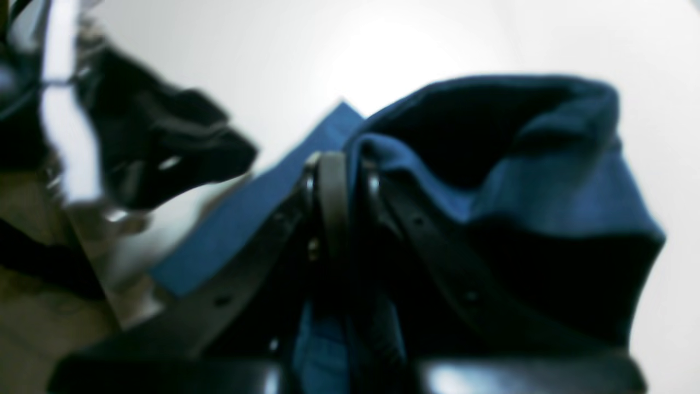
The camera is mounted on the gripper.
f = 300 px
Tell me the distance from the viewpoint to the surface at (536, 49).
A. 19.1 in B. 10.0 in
B
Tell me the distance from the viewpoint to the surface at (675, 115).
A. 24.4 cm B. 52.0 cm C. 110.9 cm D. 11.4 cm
A
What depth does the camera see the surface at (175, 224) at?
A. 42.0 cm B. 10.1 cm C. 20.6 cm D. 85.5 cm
C
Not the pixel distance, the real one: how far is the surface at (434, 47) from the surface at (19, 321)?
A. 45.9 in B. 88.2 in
A
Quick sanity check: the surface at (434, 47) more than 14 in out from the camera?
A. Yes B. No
B
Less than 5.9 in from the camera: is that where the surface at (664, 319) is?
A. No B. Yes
A
